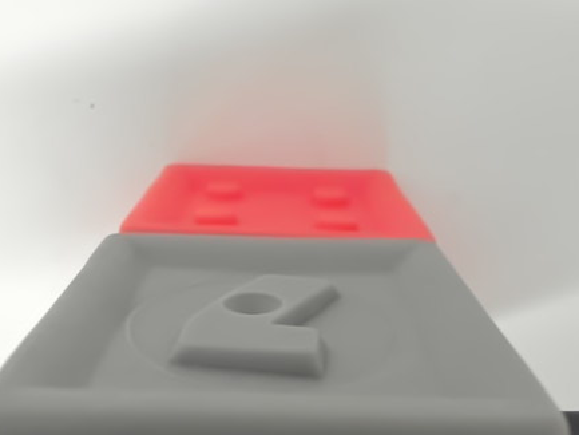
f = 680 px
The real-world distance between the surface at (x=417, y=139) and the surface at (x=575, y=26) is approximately 4 centimeters.
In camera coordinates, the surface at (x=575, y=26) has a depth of 16 centimeters.
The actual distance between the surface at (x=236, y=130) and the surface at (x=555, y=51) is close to 8 centimeters.
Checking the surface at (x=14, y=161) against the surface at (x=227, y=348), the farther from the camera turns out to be the surface at (x=14, y=161).
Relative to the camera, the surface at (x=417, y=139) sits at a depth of 16 centimeters.
